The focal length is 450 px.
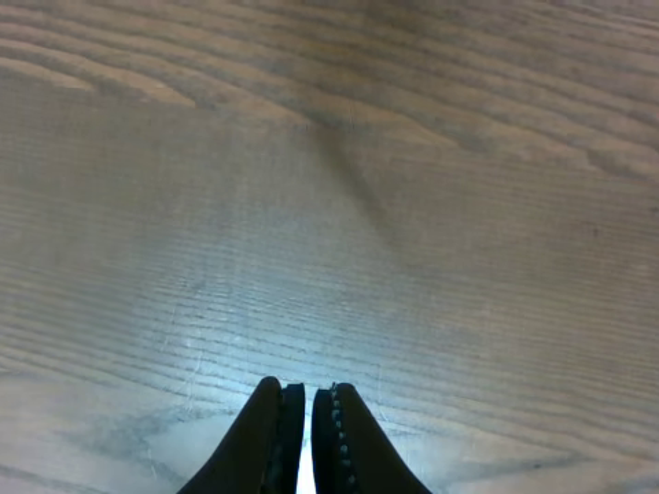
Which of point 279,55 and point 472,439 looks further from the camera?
point 472,439

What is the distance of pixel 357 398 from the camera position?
8.3 centimetres

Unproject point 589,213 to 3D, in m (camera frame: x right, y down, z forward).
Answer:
(0.160, -0.021, 0.281)

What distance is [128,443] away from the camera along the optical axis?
279 mm

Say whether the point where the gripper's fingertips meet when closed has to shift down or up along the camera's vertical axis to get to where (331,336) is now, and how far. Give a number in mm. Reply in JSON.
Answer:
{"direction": "down", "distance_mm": 22}

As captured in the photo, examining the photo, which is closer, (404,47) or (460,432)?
(404,47)

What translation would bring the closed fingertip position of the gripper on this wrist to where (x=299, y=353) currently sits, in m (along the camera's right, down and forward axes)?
(-0.013, 0.033, 0.184)

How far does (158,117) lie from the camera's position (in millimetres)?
263

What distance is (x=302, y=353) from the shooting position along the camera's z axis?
28.0 centimetres

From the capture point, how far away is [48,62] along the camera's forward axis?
0.841ft

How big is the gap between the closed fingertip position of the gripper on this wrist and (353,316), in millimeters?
186

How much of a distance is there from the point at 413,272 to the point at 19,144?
25.3 cm

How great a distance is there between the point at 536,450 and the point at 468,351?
8.1 centimetres

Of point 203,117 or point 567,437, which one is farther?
point 567,437

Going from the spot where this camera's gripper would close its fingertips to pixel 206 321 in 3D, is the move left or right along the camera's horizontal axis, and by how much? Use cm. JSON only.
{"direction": "left", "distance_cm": 7.1}

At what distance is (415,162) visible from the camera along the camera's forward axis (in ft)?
0.90

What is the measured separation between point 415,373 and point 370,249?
0.09 metres

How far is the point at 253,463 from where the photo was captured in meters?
0.06

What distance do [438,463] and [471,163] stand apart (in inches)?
7.55

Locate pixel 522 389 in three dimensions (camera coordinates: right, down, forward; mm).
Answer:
(123, 91, 289)

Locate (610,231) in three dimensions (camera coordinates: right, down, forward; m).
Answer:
(0.174, -0.010, 0.283)

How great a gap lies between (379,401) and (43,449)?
0.22m

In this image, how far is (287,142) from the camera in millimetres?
268

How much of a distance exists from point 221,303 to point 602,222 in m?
0.24

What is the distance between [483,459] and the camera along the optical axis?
11.49 inches
